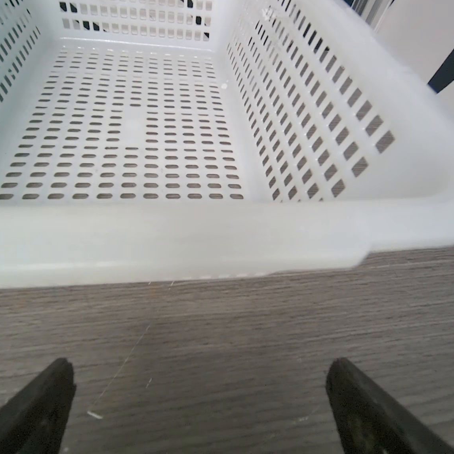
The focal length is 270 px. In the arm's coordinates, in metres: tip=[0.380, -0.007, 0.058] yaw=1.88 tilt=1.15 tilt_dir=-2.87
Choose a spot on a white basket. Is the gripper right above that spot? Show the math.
White basket: at (113, 119)
Where the gripper would land: (199, 392)
Offset right in the image ≈ -0.080 m
Offset up in the image ≈ 0.186 m
Image right, in the arm's axes = (cos(yaw), sin(yaw)) = (cos(1.88), sin(1.88)) = (-0.304, 0.953)
Image up, in the arm's axes = (-sin(yaw), cos(yaw)) = (-0.953, -0.304)
Move = offset right × image right + offset up × image up = -0.080 × (-0.304, 0.953) + 0.186 × (-0.953, -0.304) = (-0.153, -0.133) m
Target = tip + move = (0.380, -0.007) + (-0.153, -0.133) = (0.227, -0.140) m
Distance to move = √((-0.153)² + (-0.133)²) = 0.203 m
Lined up (within 0.02 m)? 0.203 ≥ 0.02, so no
